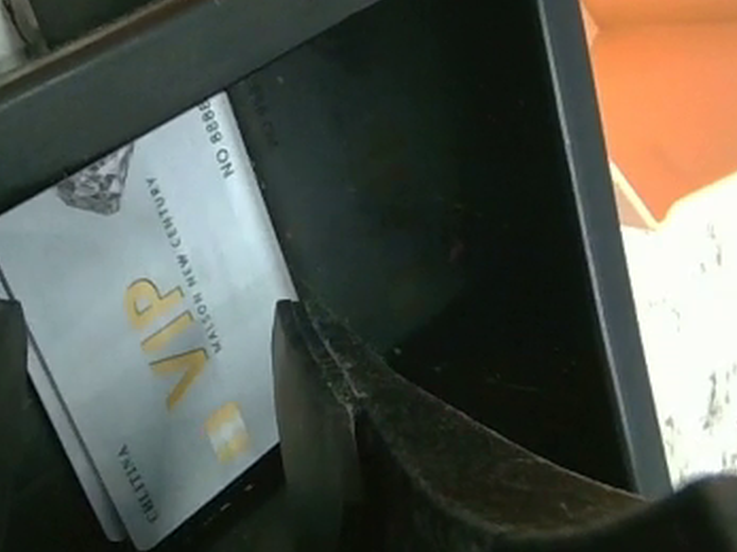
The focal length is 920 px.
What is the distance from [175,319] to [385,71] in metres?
0.066

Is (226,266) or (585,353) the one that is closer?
(585,353)

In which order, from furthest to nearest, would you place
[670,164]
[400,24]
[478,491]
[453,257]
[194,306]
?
[670,164]
[194,306]
[453,257]
[400,24]
[478,491]

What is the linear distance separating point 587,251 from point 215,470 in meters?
0.091

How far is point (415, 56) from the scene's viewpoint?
132mm

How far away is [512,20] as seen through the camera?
0.391ft

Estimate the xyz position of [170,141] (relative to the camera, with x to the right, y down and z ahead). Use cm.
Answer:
(-3.6, -2.5, 16.4)

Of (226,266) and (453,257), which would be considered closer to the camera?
(453,257)

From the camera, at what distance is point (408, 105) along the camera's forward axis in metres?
0.138

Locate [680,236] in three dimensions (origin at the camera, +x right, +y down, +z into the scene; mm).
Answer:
(98, -13, 318)

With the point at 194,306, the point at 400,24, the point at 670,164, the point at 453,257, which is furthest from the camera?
the point at 670,164

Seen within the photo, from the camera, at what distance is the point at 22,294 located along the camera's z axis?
15.3 cm

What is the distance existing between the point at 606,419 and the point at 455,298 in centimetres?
2.9

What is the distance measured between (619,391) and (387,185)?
0.152ft

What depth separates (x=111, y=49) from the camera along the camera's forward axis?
0.252 feet

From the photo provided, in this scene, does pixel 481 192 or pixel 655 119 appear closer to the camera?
pixel 481 192

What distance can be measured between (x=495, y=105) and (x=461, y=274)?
34 mm

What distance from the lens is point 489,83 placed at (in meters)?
0.127

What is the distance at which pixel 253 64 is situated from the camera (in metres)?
0.088

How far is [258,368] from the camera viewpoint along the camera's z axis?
0.189 m

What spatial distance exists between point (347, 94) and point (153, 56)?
6.8cm

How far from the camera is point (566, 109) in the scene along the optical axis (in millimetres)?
124

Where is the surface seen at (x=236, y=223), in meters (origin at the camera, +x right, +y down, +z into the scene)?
(-0.026, -0.010, 0.178)
